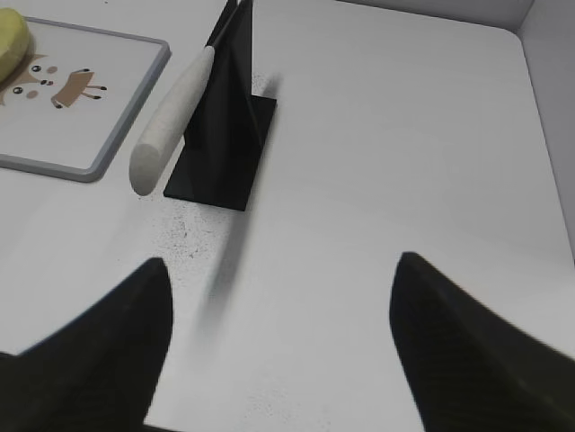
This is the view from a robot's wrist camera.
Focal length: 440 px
Question: Is the black stand at pixel (226, 132) farther from the camera than the handle, or is it the other way around?
Answer: the black stand

Question: Can you estimate how far the black stand at pixel (226, 132) is from the handle at pixel (153, 152)? No need to be exact.
Answer: 16 centimeters

Question: The handle — how wide is it in reality? No need to be exact.
Answer: 2 centimeters

